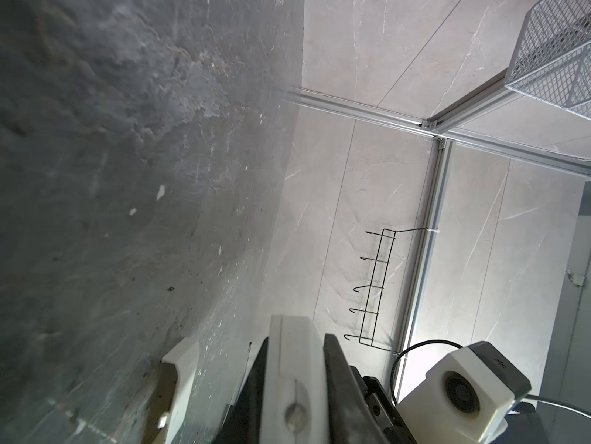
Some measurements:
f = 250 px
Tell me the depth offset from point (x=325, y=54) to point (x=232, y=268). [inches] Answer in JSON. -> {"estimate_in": -10.1}
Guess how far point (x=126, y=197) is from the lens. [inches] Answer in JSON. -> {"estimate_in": 3.3}
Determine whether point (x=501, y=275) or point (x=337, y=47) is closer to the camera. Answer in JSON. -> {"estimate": "point (x=337, y=47)"}
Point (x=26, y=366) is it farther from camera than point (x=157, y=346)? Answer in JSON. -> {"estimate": false}
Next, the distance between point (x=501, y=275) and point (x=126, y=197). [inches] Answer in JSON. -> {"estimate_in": 40.1}
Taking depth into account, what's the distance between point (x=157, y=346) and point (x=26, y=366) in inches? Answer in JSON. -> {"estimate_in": 3.0}
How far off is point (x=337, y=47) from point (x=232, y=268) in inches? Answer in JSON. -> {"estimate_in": 18.8}
